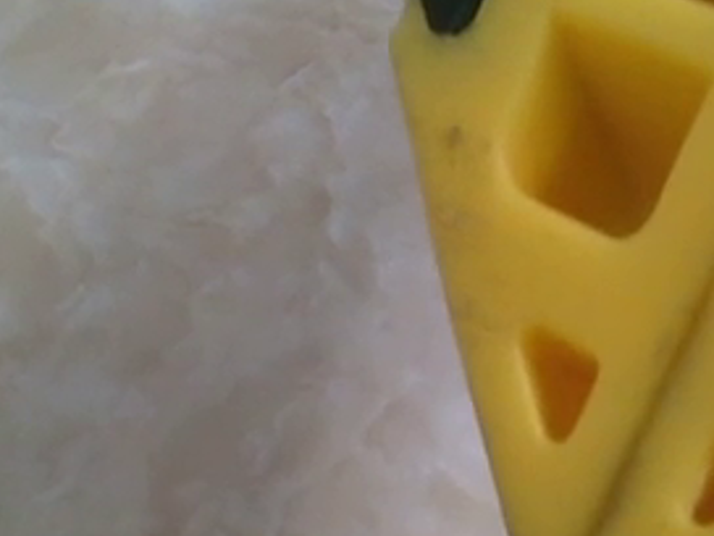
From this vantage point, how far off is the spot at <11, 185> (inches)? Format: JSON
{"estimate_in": 14.1}
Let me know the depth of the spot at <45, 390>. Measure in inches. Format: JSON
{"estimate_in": 11.6}
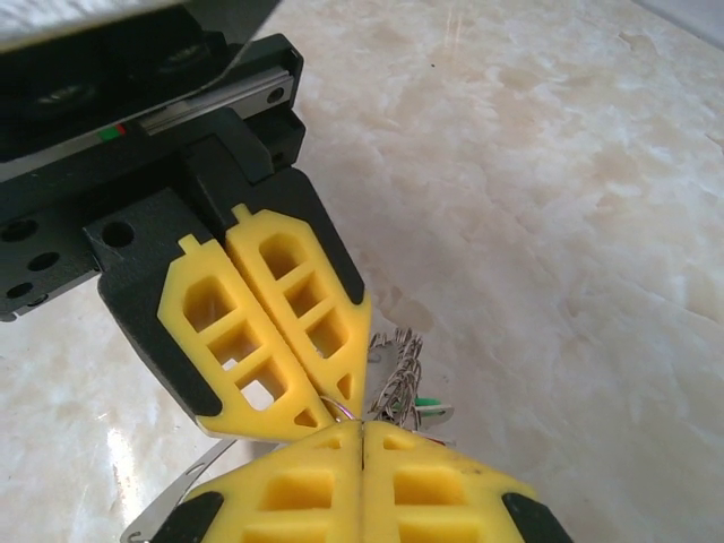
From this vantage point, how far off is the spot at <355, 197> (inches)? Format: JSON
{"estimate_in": 13.8}
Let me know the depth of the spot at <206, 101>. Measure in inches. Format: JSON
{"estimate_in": 4.5}
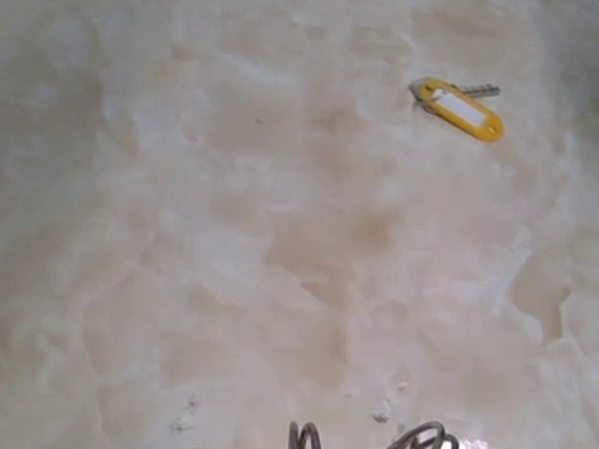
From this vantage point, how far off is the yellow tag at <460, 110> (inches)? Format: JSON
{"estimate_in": 13.9}
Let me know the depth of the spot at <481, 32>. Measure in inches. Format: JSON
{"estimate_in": 16.1}
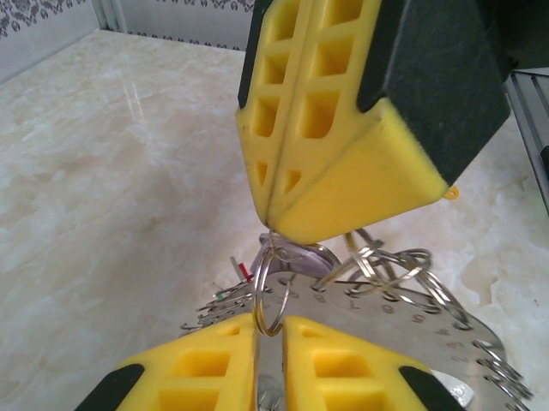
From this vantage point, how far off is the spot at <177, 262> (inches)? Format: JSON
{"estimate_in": 11.2}
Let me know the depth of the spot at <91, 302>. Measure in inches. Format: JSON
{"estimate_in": 10.1}
